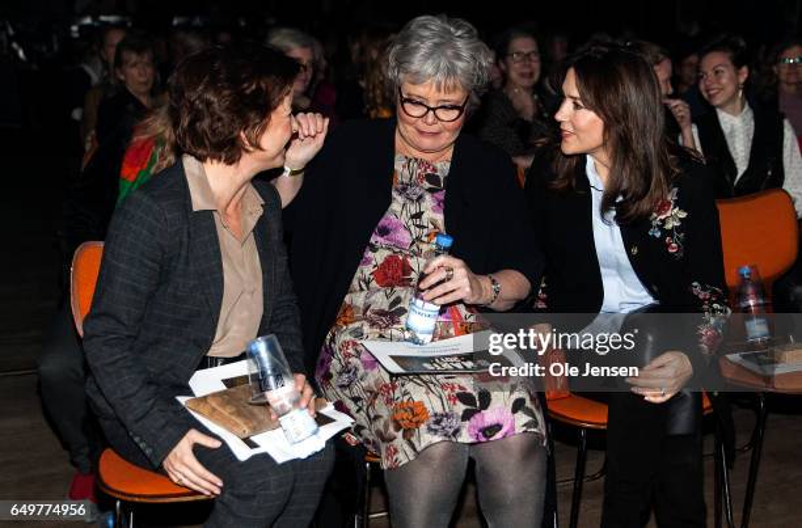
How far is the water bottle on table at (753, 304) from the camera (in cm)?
316.4
